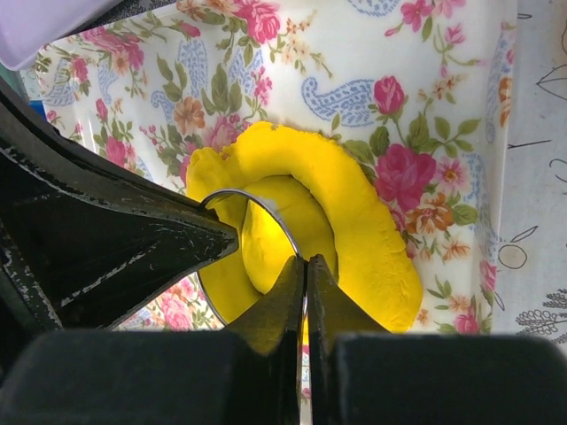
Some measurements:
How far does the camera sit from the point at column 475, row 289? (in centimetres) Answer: 13.3
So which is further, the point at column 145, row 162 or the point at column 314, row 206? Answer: point at column 145, row 162
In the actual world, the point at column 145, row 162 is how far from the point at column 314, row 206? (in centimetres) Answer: 13.5
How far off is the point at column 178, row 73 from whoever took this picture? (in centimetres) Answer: 20.7
